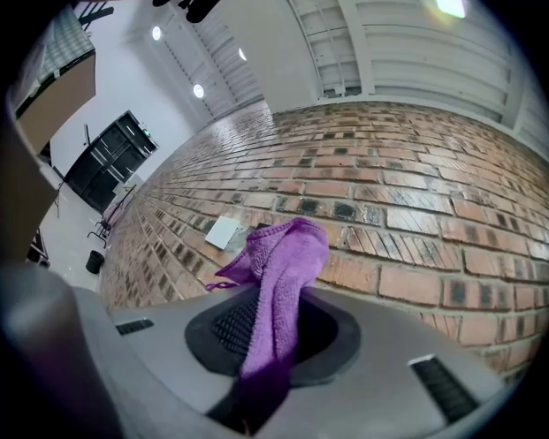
nearer item, the spot at pixel (185, 250) vs the spot at pixel (302, 271): the spot at pixel (302, 271)
the spot at pixel (188, 205) compared to the spot at pixel (299, 119), nearer: the spot at pixel (188, 205)
the spot at pixel (255, 122) z-depth: 104.3cm
distance camera to the spot at pixel (376, 112): 45.9cm
the spot at pixel (241, 334) z distance from camera: 6.7cm
Euclidean distance the spot at pixel (376, 112) to the spot at pixel (185, 250): 103.2cm
